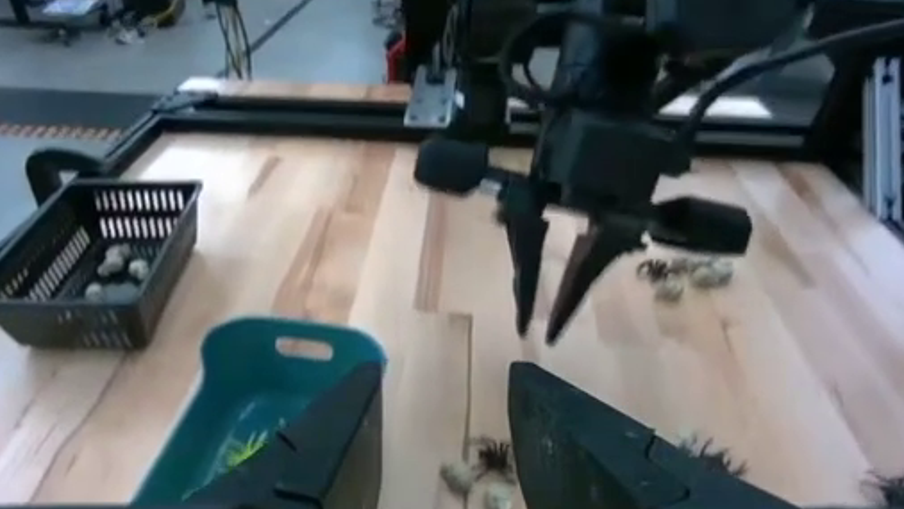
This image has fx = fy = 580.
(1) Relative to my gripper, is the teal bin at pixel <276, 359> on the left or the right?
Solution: Left.
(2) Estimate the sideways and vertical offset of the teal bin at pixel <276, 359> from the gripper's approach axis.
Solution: Left: 3.1 inches and down: 3.9 inches.
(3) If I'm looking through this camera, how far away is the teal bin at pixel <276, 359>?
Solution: 13.2 inches.
